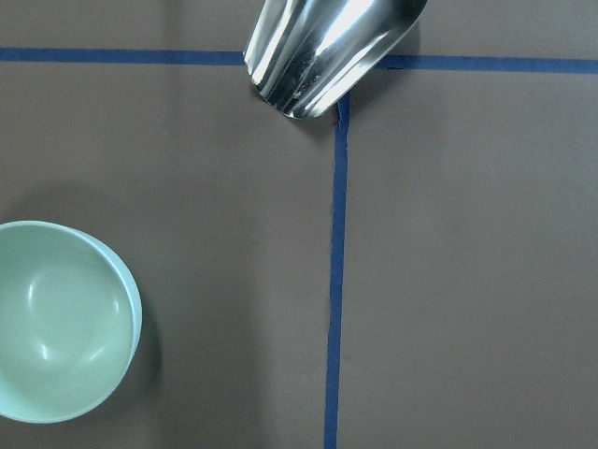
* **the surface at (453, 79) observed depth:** 31 cm.
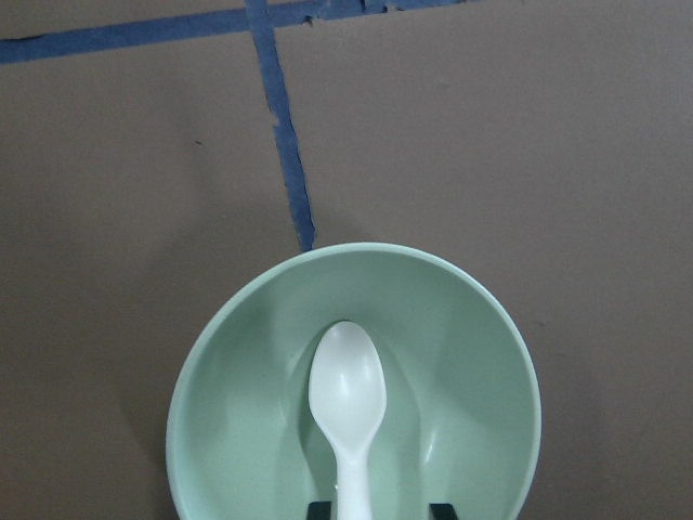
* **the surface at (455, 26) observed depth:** 24 cm.
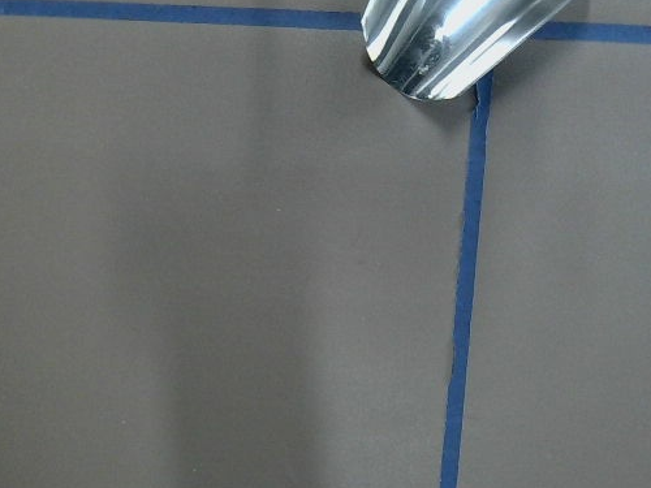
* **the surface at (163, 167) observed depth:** 36 cm.
